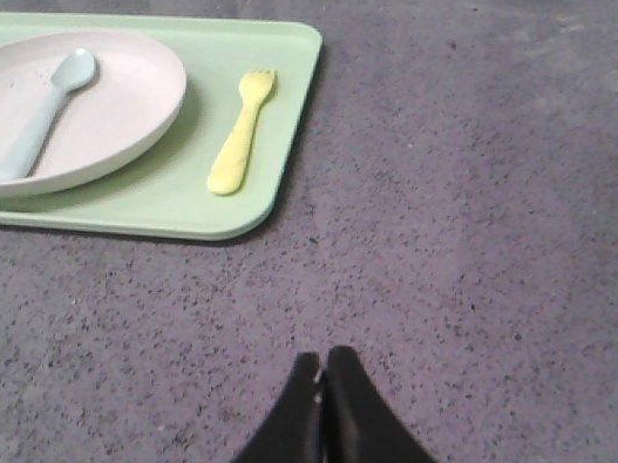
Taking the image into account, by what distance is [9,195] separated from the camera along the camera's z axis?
0.36m

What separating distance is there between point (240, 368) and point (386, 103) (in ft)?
0.82

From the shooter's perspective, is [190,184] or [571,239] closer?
[571,239]

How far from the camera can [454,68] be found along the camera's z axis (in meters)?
0.48

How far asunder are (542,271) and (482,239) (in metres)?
0.04

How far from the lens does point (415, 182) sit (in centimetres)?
37.9

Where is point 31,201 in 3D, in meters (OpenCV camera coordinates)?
(-0.179, -0.020, 0.379)

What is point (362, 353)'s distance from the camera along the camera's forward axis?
0.940 feet

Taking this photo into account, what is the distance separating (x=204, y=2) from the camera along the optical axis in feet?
1.97

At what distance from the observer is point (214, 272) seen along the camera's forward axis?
0.33 m

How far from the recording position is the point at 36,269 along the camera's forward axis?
340 mm

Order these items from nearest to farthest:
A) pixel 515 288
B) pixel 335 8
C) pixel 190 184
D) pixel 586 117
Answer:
pixel 515 288 < pixel 190 184 < pixel 586 117 < pixel 335 8

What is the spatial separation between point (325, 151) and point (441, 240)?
4.51 inches

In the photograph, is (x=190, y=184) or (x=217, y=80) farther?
(x=217, y=80)

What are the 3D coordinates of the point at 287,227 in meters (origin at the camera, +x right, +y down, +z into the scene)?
(-0.013, -0.002, 0.355)

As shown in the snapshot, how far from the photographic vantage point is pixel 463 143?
1.336 ft

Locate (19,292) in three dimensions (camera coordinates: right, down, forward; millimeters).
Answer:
(-161, 34, 328)

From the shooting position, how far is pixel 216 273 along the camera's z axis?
1.083 feet

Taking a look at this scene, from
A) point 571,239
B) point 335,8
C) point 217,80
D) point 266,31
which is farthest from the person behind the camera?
point 335,8

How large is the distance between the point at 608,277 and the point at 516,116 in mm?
158

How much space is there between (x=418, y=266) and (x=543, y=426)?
0.11 meters

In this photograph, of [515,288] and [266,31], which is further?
[266,31]

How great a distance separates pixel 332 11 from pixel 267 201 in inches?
11.82
